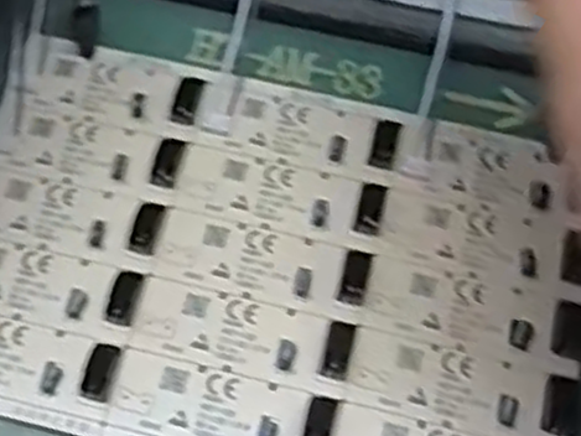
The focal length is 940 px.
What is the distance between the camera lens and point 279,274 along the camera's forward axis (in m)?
0.288

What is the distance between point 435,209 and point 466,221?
1.0 cm

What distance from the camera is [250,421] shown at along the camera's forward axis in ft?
0.872

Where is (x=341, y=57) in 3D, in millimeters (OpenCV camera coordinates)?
(17, -53, 325)

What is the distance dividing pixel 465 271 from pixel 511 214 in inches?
0.99

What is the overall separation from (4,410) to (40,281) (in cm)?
4.1

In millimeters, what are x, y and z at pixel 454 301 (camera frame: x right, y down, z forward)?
(49, 26, 288)

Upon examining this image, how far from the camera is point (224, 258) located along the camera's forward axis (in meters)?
0.289

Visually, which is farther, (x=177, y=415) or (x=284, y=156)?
(x=284, y=156)

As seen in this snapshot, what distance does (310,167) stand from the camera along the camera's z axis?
30.4 centimetres

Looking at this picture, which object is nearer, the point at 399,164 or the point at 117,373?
the point at 117,373

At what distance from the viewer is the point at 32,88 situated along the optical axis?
0.310m

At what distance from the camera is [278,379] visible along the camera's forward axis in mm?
272

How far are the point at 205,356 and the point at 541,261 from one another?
0.107 metres

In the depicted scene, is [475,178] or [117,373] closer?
[117,373]

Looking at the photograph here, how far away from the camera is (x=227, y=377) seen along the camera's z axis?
0.272 meters

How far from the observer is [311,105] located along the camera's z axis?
315mm

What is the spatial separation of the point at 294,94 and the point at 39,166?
3.42 inches

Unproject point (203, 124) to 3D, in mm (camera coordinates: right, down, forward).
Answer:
(-28, -30, 308)

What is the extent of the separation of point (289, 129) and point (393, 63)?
0.044 meters

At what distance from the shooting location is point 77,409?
263 millimetres
